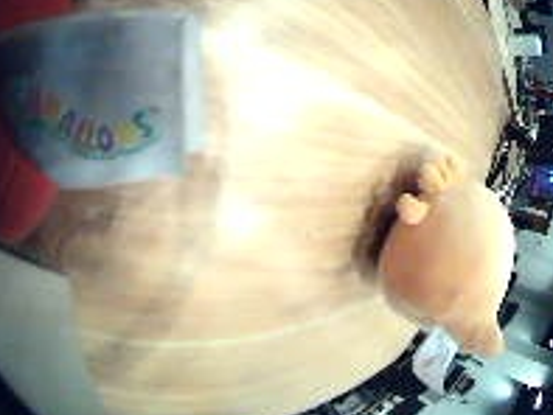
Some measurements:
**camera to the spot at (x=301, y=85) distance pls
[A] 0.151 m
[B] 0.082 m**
B

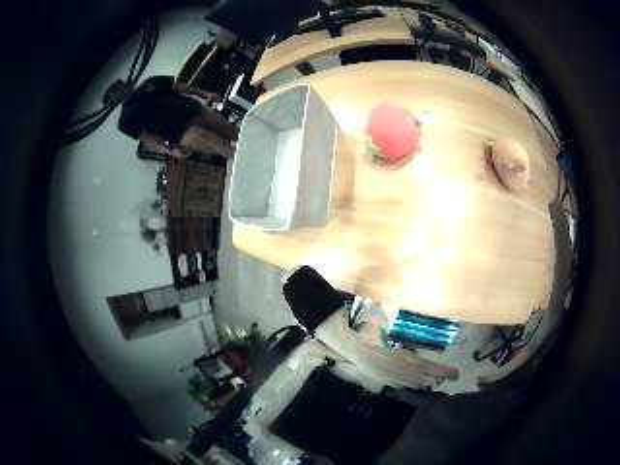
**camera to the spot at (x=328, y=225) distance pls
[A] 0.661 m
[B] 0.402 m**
B

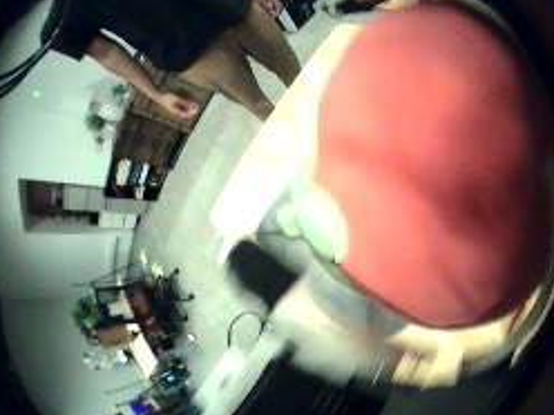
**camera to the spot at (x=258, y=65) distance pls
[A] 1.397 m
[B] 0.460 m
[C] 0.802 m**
A

